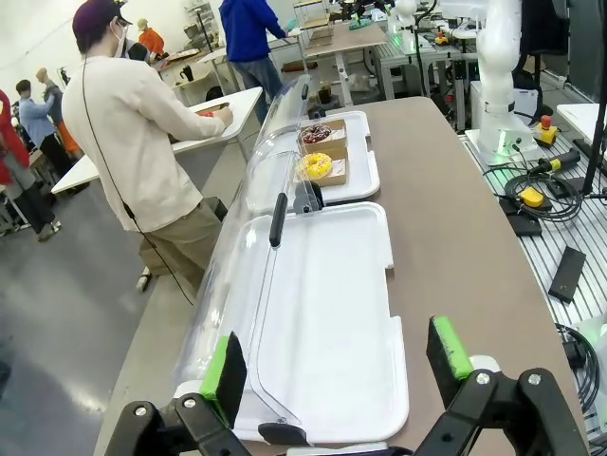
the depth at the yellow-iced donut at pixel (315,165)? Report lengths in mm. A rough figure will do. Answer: approximately 826 millimetres
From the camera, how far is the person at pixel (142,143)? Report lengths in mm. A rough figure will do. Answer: approximately 887 millimetres
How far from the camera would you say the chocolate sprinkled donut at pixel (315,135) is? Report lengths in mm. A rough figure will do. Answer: approximately 940 millimetres
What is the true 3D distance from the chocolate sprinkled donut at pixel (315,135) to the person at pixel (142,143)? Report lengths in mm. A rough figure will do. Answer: approximately 495 millimetres
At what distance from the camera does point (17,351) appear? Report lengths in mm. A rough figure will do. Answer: approximately 1856 millimetres
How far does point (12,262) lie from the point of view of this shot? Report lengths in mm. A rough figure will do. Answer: approximately 2931 millimetres
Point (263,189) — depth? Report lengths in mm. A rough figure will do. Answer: approximately 505 millimetres
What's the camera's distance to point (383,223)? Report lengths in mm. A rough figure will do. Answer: approximately 630 millimetres
